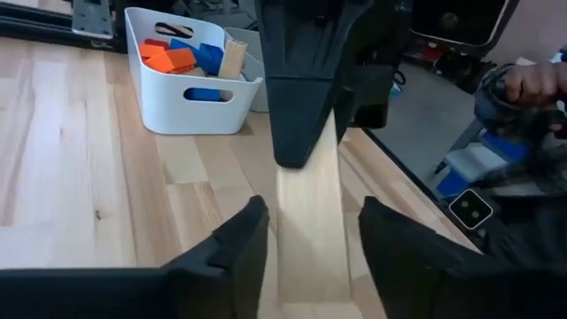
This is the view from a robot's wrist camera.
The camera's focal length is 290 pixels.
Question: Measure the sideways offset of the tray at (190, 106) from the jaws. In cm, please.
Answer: 11.9 left

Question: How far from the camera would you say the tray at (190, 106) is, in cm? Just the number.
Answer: 32.4

